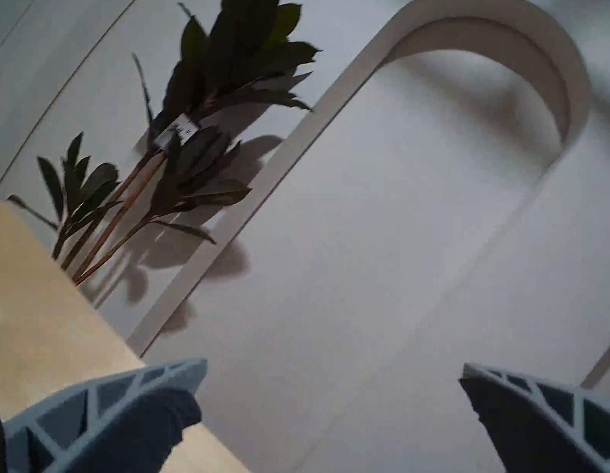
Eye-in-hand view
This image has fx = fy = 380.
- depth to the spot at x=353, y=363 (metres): 1.37
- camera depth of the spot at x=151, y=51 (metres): 1.81
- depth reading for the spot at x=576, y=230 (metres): 1.10
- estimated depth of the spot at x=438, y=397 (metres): 1.11
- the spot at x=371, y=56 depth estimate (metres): 1.42
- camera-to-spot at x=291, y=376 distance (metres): 1.41
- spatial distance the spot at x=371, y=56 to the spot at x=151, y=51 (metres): 1.10
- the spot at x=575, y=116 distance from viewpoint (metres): 1.25
